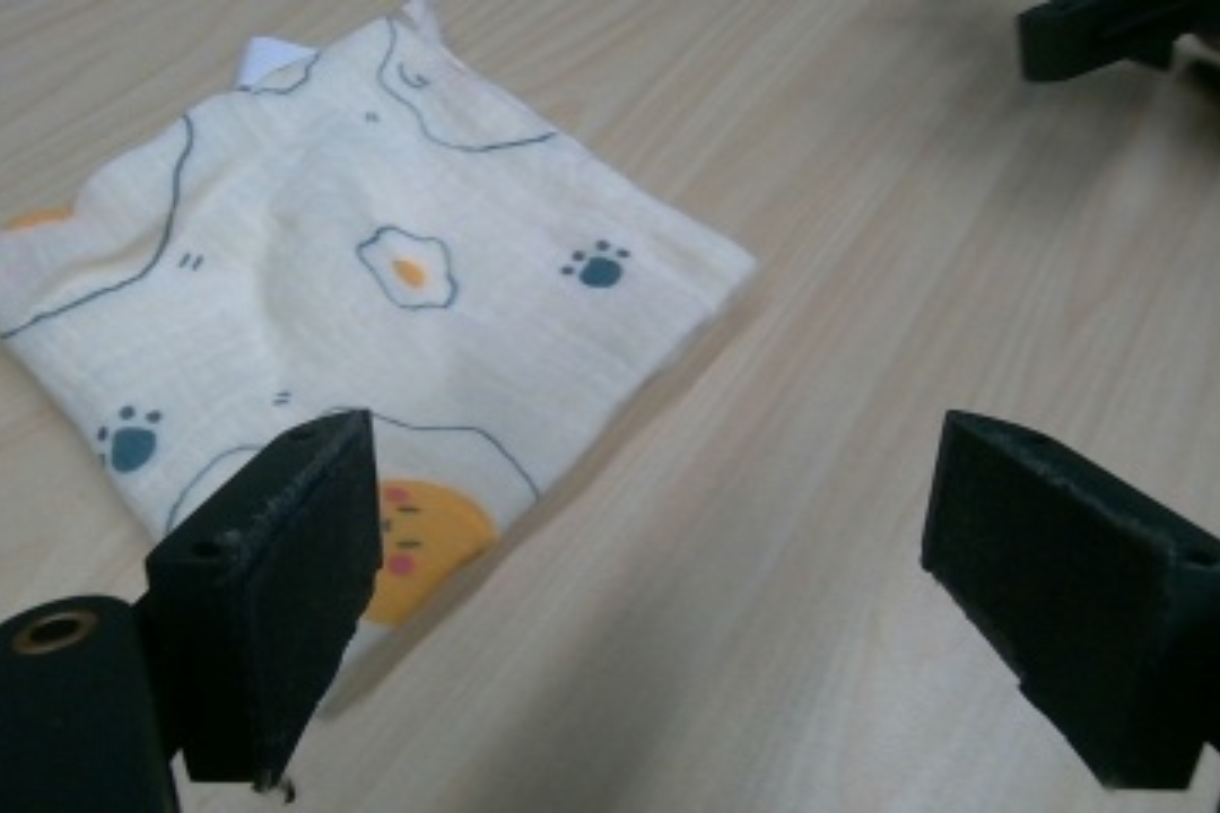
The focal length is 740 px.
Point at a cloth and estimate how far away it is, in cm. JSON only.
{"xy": [364, 289], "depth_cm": 18.7}
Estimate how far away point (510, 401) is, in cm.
17.5
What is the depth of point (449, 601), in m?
0.159
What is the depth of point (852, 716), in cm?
15.2
